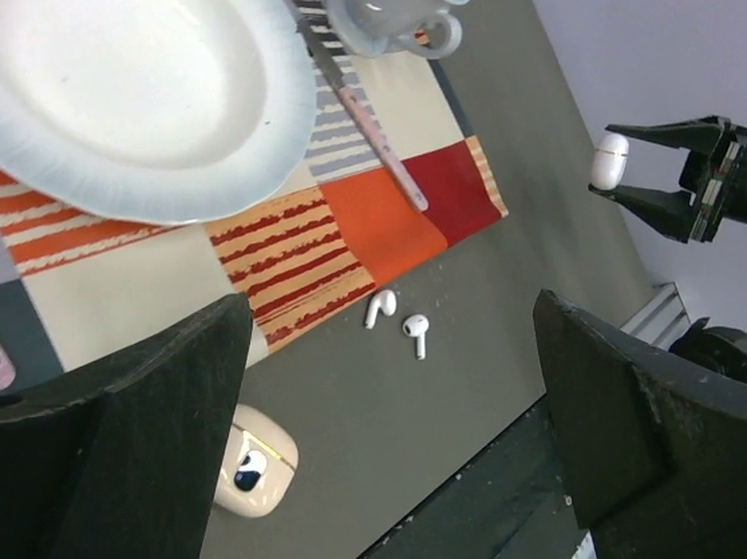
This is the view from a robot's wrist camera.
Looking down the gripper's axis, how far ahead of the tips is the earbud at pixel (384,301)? 12.0cm
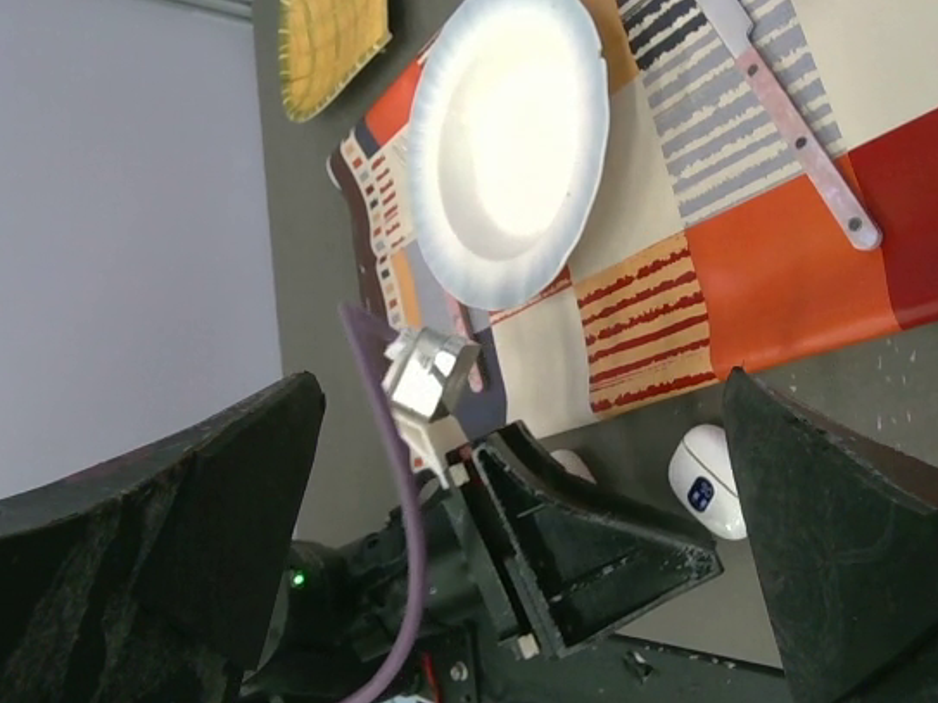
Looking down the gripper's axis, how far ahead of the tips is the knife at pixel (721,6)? 25.2cm
